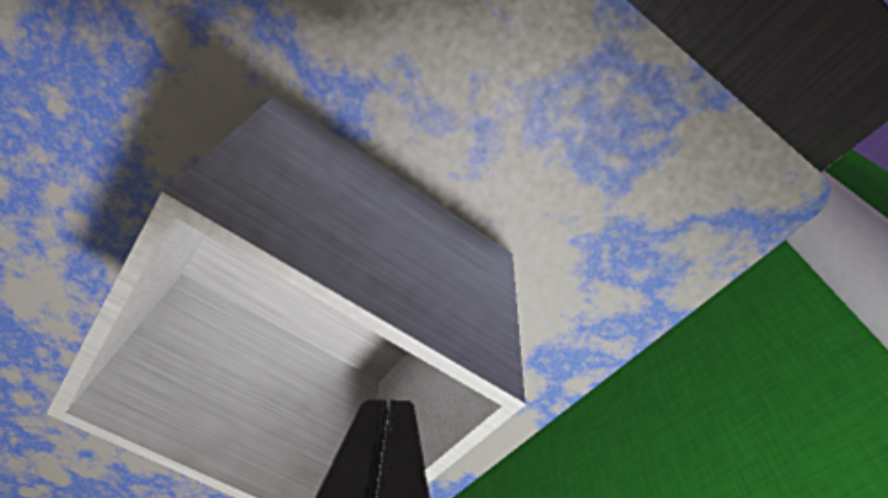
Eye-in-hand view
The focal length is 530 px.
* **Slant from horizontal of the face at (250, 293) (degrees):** 0
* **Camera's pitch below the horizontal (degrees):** 56
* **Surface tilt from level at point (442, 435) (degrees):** 90
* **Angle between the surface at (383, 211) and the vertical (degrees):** 0
